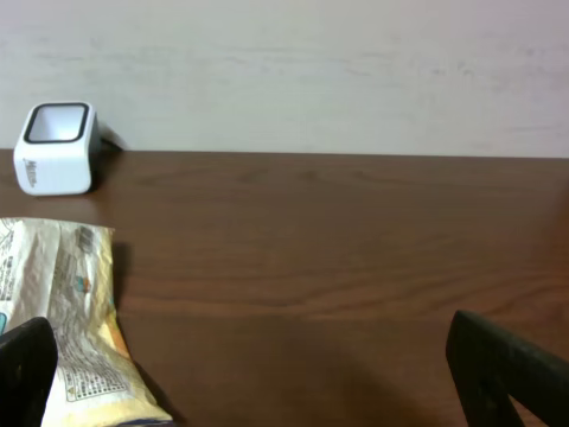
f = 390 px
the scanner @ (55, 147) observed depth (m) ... 0.425
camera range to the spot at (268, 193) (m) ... 0.487
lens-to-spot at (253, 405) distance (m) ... 0.248
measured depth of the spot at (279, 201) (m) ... 0.471
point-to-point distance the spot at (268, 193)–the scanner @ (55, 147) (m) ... 0.261
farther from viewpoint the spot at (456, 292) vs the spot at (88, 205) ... spot at (88, 205)
